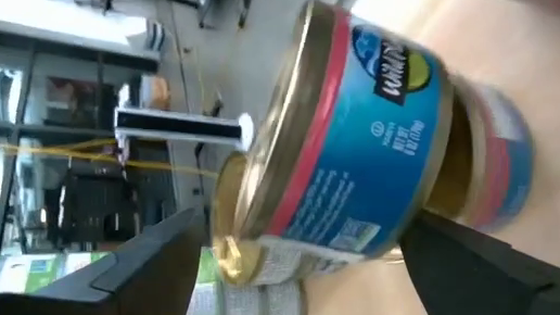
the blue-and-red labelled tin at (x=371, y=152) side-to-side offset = right 1.2 cm
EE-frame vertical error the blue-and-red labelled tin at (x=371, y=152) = up 2.9 cm
